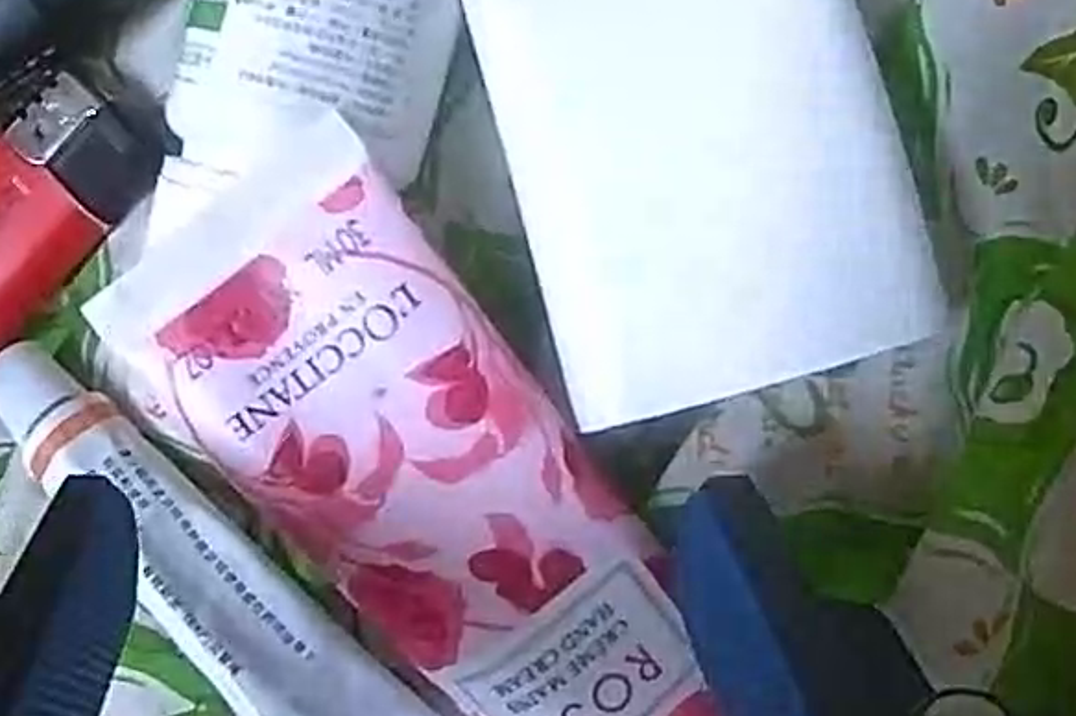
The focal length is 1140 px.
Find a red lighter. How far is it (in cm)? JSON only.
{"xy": [23, 233], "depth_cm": 15.6}
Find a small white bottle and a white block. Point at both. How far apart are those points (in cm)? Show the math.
Small white bottle: pixel (318, 11), depth ~ 13.0 cm
White block: pixel (705, 141), depth ~ 12.6 cm
Offset in the image plane ~ 4.7 cm
Depth offset = 13.0 - 12.6 = 0.4 cm
Straight-line distance = sqrt(offset in the image plane**2 + depth offset**2) = sqrt(4.7**2 + 0.4**2) = 4.7 cm
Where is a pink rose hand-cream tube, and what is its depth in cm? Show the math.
Position in the image: (410, 436)
Opposite edges: (319, 577), (556, 403)
Span in pixels = sqrt((556 - 319)**2 + (577 - 403)**2) = 294 px
Real span ~ 3.4 cm
Depth = focal length * real span / span in pixels = 1140 * 3.4 / 294 = 13.2 cm
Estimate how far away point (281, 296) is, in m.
0.13
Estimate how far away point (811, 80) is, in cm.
12.3
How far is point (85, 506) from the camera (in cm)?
10.3
